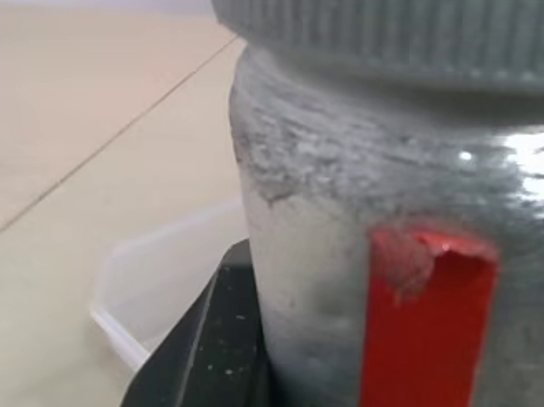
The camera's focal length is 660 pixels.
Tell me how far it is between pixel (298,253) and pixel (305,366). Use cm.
1.2cm
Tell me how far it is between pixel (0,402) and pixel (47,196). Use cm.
14.6cm
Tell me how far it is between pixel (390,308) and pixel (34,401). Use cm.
20.4cm
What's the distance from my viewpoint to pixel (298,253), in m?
0.058m
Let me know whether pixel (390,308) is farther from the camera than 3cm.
yes
